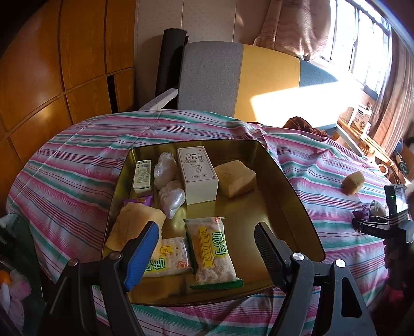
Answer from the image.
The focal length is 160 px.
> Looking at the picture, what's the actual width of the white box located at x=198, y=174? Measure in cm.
I'd put it at 5.1 centimeters.
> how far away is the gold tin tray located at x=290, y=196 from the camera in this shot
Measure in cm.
It's about 23.9 centimeters away.
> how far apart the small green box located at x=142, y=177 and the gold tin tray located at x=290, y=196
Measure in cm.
Close to 25.5 centimeters.
